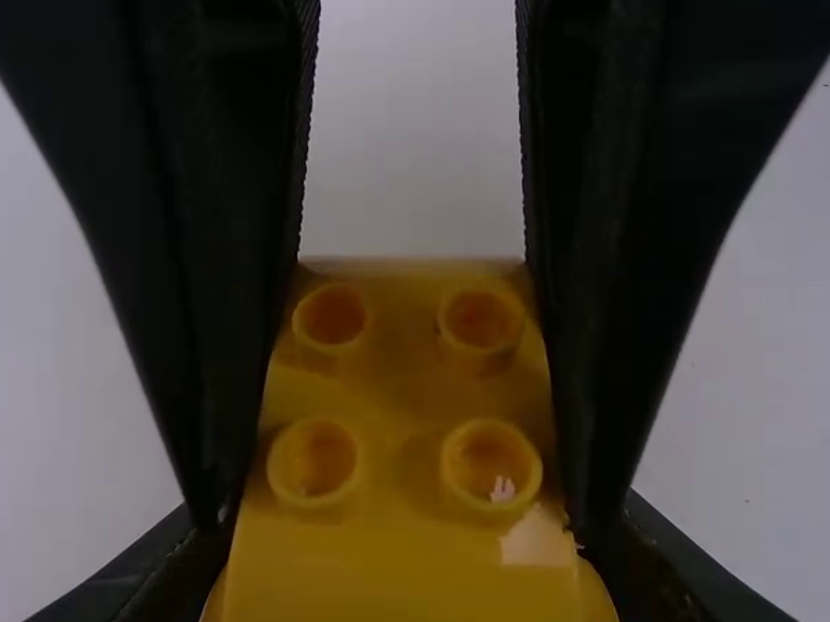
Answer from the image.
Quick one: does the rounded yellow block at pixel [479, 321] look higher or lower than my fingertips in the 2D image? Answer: In the 2D image, the rounded yellow block at pixel [479, 321] appears higher than the fingertips.
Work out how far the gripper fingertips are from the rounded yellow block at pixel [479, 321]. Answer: I estimate 4.3 centimetres.
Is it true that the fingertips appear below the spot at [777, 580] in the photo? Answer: No.
